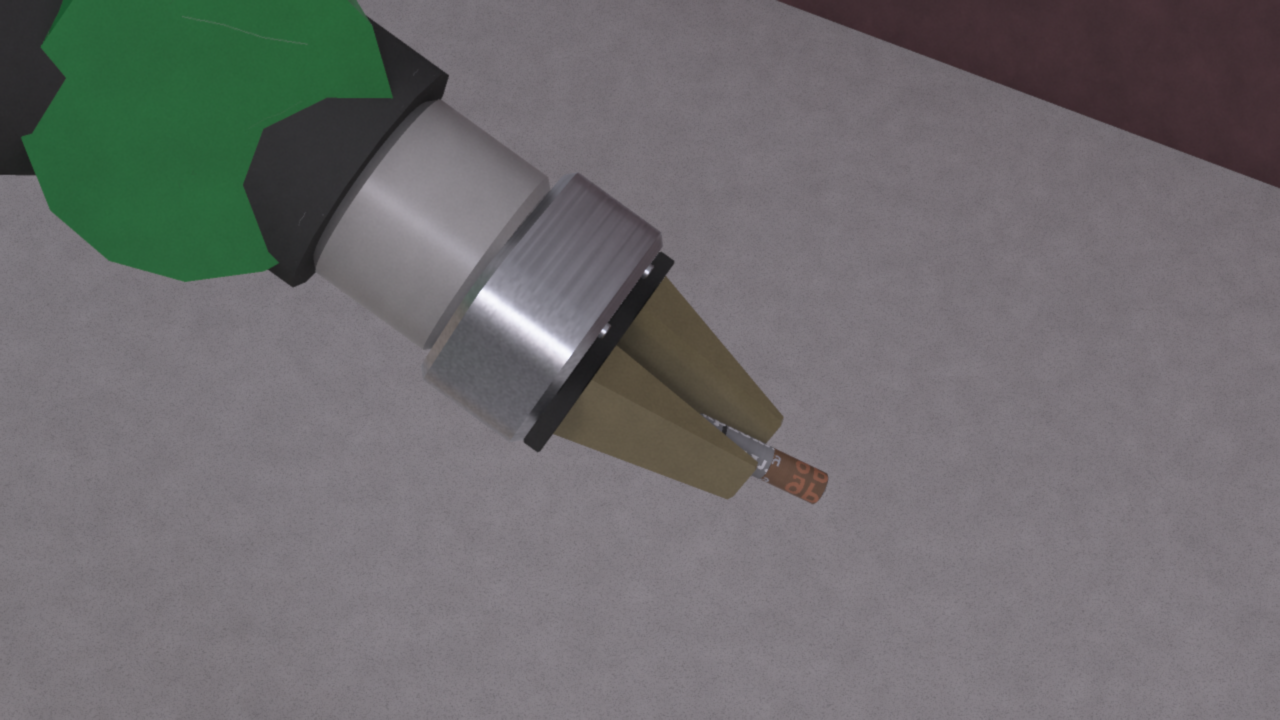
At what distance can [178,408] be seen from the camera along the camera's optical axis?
224.3 cm

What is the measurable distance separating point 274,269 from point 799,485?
169mm

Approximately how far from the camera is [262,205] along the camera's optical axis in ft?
2.07

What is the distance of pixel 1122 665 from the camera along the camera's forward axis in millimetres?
1927

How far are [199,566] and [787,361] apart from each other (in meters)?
0.69

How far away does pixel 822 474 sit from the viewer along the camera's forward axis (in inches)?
26.20

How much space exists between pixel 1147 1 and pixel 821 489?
2297mm

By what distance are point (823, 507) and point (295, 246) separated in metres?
1.53

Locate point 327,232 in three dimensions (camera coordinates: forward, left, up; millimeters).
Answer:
(638, 91, 37)

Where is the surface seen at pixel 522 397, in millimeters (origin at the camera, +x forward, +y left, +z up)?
(633, 34, -11)

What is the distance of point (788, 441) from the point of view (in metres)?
2.23

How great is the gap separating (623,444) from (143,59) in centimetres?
17.5

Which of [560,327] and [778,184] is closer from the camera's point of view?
[560,327]

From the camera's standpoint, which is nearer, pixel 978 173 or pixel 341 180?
pixel 341 180

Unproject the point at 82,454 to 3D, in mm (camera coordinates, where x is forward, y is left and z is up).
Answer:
(2164, 548, -93)

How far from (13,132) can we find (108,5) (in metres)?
0.04

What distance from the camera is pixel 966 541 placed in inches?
82.01

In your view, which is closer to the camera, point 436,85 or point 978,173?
point 436,85

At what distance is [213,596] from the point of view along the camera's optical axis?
1.97m

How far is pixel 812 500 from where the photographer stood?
26.19 inches

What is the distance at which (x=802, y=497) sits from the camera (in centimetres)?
66.5
